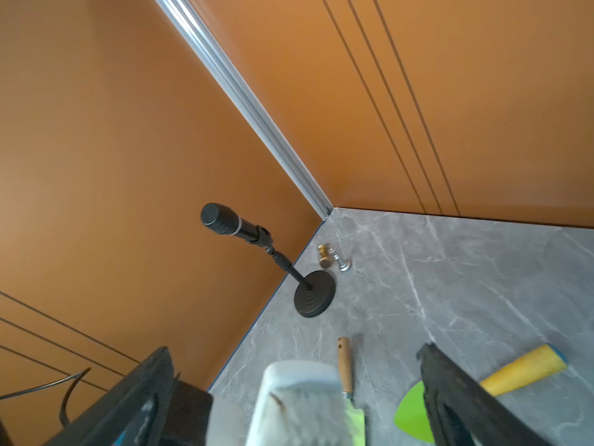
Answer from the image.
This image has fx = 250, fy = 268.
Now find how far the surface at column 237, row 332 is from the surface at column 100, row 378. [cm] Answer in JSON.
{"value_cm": 31.5}
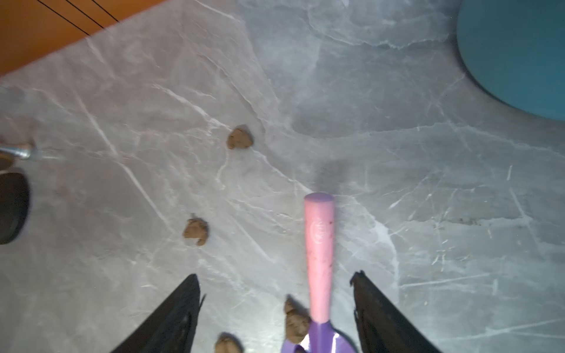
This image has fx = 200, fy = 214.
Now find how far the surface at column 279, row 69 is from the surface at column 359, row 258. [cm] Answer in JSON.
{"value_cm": 20.4}
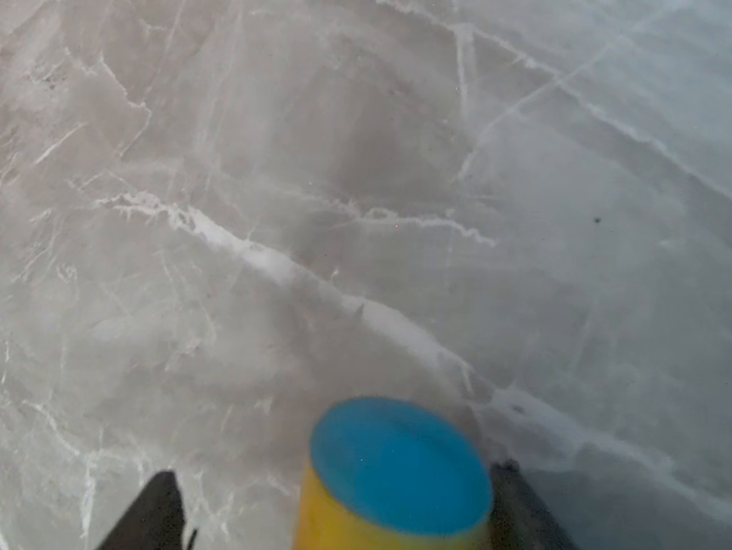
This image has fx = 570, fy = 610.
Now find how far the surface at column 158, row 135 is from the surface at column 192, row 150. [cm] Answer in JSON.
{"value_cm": 1.6}
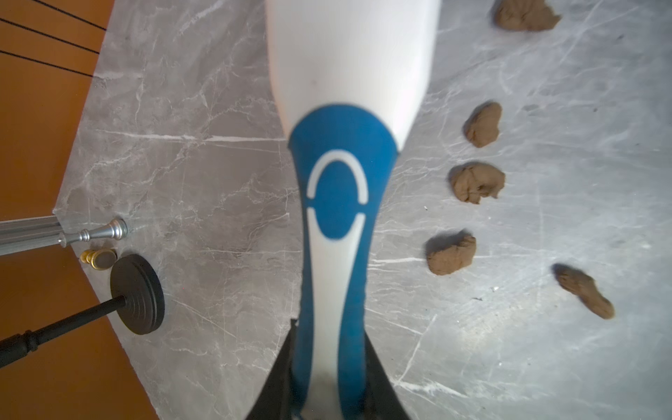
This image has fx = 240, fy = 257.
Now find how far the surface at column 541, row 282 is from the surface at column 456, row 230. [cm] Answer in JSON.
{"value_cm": 5.8}
